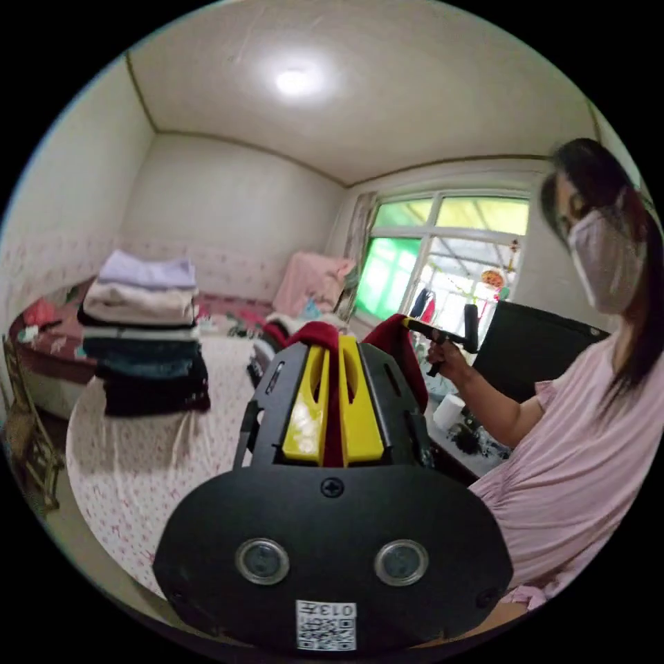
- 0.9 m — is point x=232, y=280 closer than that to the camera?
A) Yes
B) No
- B
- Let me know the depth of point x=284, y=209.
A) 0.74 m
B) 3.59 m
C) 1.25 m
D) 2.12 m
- D
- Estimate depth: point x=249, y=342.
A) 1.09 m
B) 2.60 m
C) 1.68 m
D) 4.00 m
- A
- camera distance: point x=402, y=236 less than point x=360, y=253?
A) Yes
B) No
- A
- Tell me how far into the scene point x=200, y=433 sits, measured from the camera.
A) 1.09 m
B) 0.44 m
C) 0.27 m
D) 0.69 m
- B
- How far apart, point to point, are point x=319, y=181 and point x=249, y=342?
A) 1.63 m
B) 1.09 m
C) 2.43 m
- C
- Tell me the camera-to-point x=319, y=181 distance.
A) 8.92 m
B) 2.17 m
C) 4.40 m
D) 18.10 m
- B
